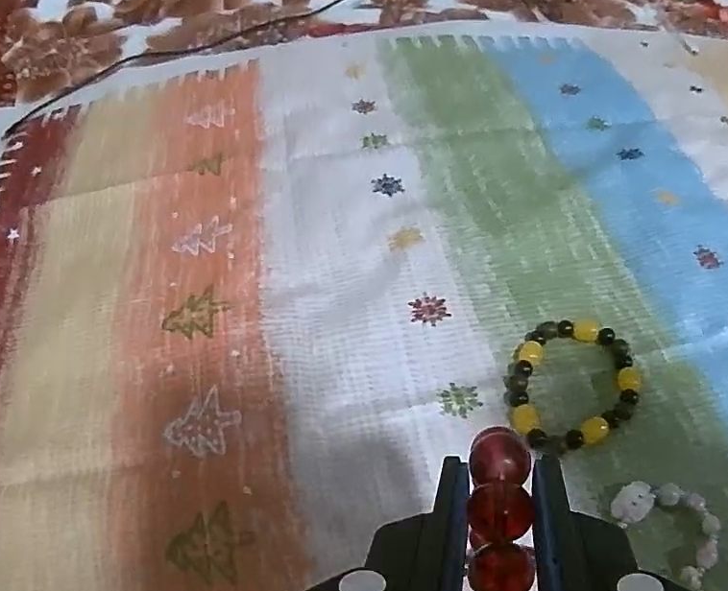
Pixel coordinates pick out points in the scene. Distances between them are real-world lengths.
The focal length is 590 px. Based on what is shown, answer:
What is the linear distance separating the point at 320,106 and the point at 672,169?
294 mm

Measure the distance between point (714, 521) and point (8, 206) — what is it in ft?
1.794

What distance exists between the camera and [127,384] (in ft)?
1.013

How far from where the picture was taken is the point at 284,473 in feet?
0.879

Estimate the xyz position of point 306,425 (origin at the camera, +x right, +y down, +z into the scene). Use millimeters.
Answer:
(-29, 63, 285)

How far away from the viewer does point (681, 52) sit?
572mm

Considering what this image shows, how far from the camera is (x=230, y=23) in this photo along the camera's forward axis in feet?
2.036

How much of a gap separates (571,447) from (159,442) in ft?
0.675

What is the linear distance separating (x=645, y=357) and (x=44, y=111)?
597 mm

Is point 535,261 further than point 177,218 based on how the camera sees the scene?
No

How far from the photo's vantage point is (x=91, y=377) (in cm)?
31.4

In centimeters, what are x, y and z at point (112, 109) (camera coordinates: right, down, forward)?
(-25.0, -17.7, 51.6)

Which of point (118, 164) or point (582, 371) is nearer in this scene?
point (582, 371)

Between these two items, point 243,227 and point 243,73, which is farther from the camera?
point 243,73

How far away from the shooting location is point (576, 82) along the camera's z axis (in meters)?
0.508

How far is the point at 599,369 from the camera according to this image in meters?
0.296

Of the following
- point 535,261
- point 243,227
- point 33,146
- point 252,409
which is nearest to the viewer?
point 252,409

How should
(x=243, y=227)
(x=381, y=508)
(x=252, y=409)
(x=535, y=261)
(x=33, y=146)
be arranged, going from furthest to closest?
(x=33, y=146)
(x=243, y=227)
(x=535, y=261)
(x=252, y=409)
(x=381, y=508)

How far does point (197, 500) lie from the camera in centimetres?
26.0

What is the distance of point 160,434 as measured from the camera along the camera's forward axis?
287 millimetres

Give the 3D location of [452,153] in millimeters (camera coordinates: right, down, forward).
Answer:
(64, -106, 430)

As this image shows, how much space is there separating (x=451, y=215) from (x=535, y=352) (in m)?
0.123

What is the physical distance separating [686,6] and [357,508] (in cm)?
80.2
